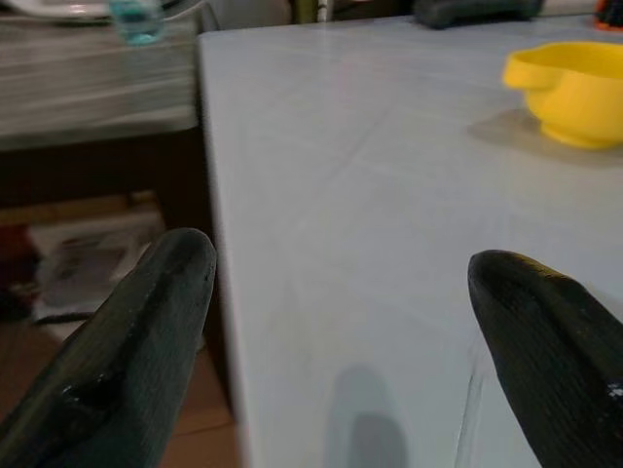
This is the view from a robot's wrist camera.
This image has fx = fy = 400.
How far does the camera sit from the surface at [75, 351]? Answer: Close to 0.060 meters.
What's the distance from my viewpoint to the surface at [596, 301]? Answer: 0.072 meters, roughly.
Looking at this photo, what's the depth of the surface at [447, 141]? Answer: The surface at [447, 141] sits about 0.311 meters away.
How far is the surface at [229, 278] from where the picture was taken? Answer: I'd say 0.203 meters.
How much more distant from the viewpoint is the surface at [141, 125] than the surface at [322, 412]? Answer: Something like 0.213 meters.
